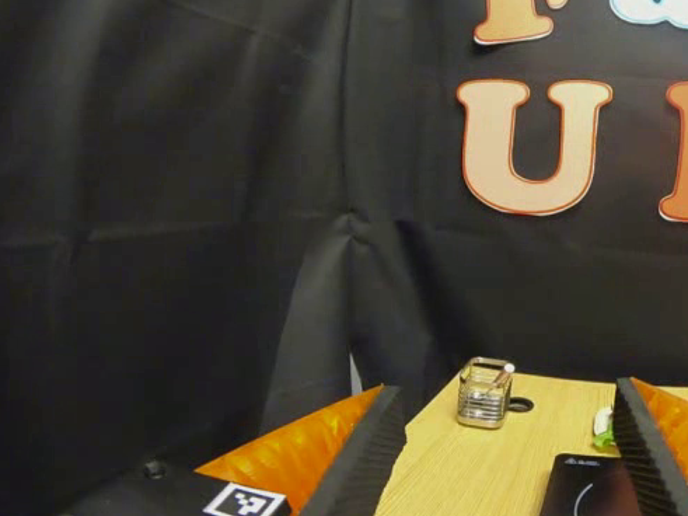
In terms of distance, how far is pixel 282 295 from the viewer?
0.796 m

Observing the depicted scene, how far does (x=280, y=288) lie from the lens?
79.4cm

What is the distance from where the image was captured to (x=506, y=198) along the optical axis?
0.800 meters

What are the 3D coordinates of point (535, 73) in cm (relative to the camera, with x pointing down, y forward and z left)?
(-40.2, 73.1, -35.1)

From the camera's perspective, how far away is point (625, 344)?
0.715 metres

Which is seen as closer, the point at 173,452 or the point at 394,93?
the point at 173,452

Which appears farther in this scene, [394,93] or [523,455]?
[394,93]

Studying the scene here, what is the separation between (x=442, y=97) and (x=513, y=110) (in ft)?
0.523

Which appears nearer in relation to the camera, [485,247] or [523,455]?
[523,455]

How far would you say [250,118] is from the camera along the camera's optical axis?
0.686 m

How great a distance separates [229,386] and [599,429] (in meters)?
0.574

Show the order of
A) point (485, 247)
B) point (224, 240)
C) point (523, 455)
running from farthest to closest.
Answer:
point (485, 247) → point (224, 240) → point (523, 455)

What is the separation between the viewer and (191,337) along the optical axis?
25.16 inches

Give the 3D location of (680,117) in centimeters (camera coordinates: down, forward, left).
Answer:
(-27.8, 58.9, -58.3)

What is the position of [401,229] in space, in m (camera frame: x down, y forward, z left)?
(-0.069, 0.944, -0.121)

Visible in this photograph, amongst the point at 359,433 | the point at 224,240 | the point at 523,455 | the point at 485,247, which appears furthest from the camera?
the point at 485,247

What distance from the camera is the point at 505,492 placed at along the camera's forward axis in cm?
45.4

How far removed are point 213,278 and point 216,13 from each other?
0.443 meters

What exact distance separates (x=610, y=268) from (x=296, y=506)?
0.795 m

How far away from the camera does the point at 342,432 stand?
12.2cm

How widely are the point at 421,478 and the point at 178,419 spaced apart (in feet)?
1.186

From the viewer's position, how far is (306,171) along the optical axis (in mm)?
815

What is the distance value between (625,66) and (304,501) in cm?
87.8
